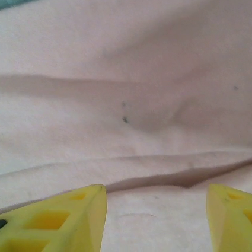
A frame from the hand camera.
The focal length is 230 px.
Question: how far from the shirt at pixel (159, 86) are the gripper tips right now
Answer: approx. 6.0cm

